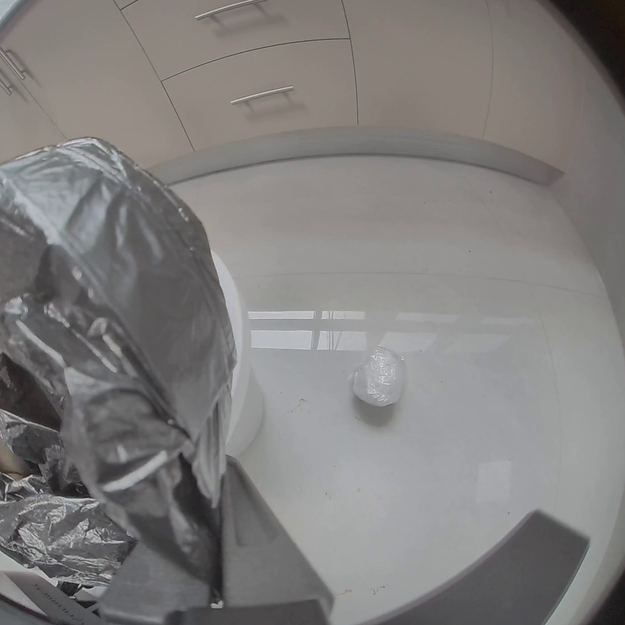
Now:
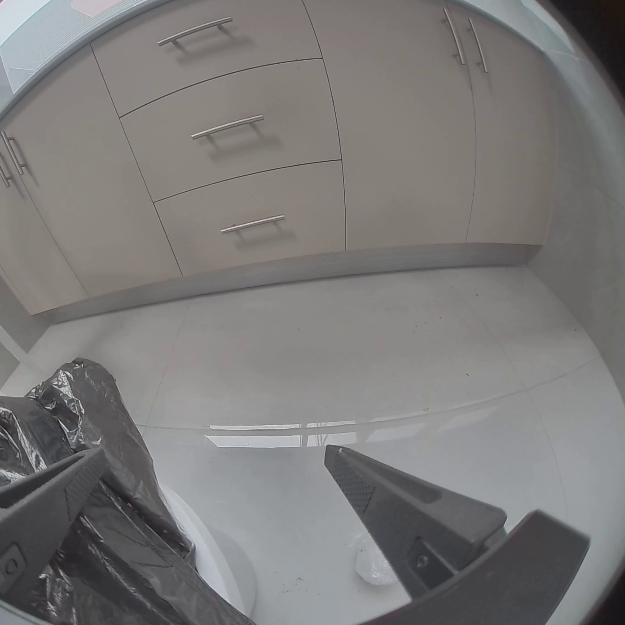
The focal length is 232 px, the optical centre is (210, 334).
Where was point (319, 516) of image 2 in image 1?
[320, 344]
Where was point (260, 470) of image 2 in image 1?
[268, 306]
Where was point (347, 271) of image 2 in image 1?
[361, 149]
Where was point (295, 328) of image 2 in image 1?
[305, 195]
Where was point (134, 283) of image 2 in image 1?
[146, 163]
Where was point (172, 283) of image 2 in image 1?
[184, 162]
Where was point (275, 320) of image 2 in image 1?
[287, 188]
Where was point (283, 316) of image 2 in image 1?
[294, 185]
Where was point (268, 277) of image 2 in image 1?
[280, 151]
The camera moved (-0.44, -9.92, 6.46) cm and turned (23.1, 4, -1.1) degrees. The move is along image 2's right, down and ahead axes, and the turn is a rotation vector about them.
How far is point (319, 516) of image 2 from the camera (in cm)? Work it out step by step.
In image 1: (320, 344)
Lens distortion: too large to triangulate
Depth by eye ≈ 25.5 cm
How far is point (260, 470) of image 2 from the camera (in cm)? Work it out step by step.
In image 1: (268, 306)
Lens distortion: too large to triangulate
Depth by eye ≈ 33.2 cm
